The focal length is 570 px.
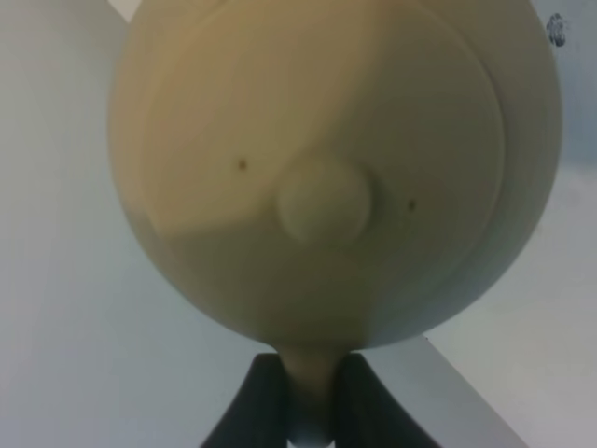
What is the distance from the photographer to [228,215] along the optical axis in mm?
90

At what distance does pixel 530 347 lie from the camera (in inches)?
11.02

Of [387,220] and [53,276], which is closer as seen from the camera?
[387,220]

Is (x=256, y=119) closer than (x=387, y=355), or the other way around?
(x=256, y=119)

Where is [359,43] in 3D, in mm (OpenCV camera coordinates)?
(9, -25, 81)

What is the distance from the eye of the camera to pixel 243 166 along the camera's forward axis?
0.285 feet

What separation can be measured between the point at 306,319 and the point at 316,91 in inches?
1.53

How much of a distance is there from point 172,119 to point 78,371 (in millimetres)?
277

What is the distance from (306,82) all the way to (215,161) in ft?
0.061

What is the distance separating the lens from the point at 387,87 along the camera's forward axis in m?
0.084

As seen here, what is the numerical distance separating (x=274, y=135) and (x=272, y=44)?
0.043ft

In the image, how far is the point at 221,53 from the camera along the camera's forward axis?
84 mm

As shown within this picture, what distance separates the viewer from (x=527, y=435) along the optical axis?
364 millimetres

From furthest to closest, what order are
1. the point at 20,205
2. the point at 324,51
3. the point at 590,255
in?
the point at 20,205
the point at 590,255
the point at 324,51

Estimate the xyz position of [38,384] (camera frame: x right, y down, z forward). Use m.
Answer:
(-0.146, 0.092, 0.322)

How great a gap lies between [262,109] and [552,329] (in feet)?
0.714

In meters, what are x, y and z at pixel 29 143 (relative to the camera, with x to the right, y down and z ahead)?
(-0.147, -0.043, 0.314)

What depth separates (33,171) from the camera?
1.032 feet

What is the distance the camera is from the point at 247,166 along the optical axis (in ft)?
0.284

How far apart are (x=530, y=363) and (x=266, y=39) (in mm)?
263

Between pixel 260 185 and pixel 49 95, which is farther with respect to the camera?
pixel 49 95

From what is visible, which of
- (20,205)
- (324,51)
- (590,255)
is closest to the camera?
(324,51)

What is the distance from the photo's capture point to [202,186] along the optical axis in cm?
8.9
